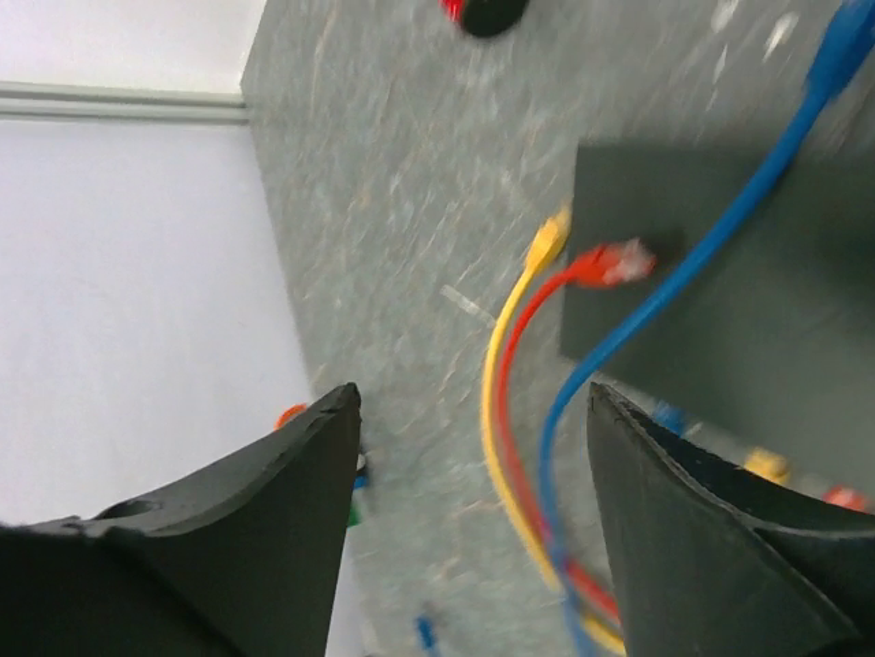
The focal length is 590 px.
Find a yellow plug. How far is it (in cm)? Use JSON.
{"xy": [551, 236], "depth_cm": 29.4}
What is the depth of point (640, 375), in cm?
24.5
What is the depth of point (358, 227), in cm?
50.7
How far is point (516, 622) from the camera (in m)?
0.399
